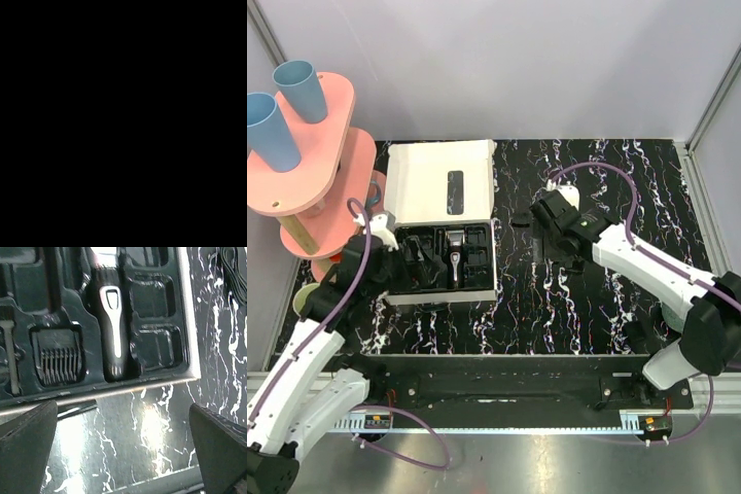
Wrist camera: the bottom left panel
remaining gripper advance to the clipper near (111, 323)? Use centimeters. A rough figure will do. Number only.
14
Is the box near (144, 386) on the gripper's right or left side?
right
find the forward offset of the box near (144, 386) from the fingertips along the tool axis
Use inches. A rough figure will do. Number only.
4
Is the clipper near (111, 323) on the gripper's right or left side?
left
